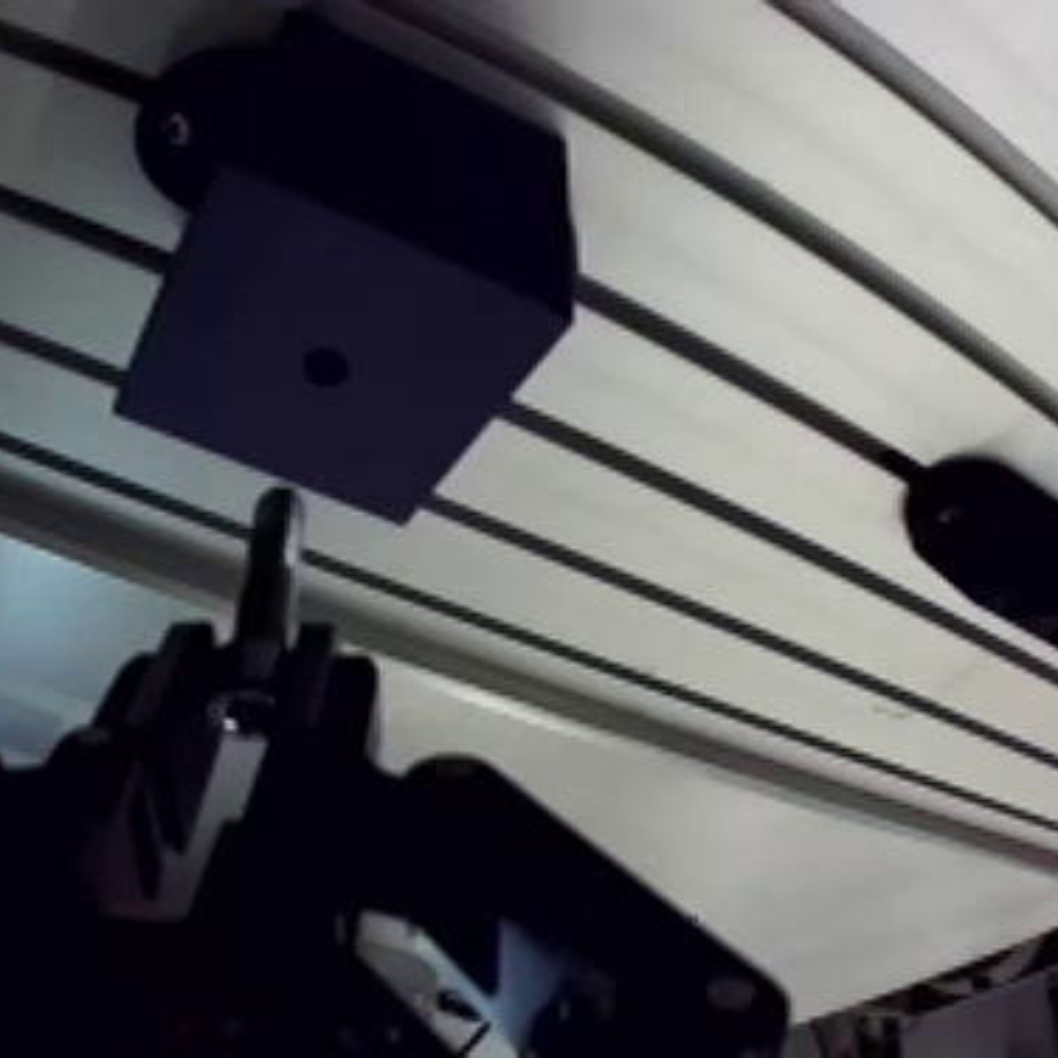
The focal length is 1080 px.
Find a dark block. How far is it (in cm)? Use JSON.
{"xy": [364, 302], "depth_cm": 20.6}
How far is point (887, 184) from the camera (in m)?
0.247
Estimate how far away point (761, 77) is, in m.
0.228
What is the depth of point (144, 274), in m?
0.288
